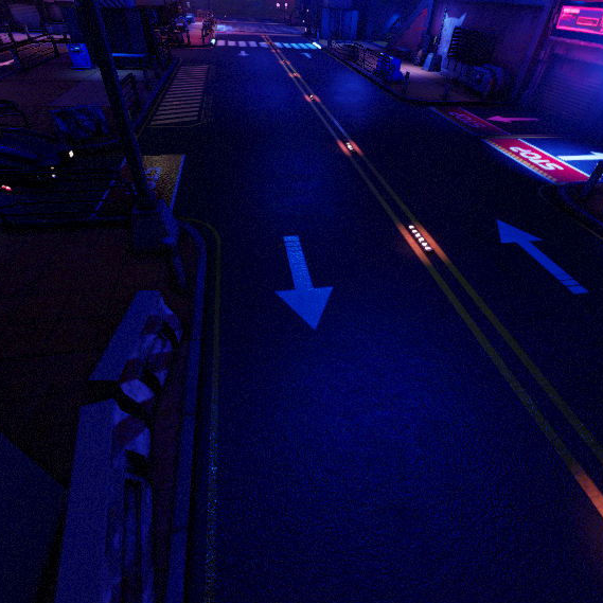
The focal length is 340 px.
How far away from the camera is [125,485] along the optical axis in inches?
132

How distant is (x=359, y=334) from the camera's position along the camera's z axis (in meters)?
5.78

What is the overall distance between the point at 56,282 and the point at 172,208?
3379mm

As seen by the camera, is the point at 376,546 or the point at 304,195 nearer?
the point at 376,546

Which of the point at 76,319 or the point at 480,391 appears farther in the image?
the point at 76,319

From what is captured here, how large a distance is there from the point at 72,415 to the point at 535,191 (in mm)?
12717

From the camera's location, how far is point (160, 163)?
1064cm

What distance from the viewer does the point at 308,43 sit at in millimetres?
35174

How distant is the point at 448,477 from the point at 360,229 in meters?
5.66

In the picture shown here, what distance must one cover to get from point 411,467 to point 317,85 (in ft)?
72.5

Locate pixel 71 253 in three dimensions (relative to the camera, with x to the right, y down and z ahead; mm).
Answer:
(-4555, -959, 6785)

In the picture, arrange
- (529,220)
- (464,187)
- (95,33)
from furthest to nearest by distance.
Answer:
(464,187), (529,220), (95,33)

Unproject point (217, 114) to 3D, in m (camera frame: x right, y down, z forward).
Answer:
(-3.70, -8.27, 14.75)

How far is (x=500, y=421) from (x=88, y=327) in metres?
6.27

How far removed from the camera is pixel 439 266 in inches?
286

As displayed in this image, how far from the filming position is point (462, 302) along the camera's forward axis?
21.2 ft

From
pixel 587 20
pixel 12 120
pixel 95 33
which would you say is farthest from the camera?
pixel 587 20

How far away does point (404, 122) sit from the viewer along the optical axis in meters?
15.2

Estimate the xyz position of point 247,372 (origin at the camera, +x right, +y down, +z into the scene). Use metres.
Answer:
(-0.81, 1.06, 5.16)

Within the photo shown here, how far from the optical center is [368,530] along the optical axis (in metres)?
3.76

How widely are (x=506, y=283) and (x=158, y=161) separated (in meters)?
10.4

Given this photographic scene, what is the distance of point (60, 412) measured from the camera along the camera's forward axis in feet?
14.5
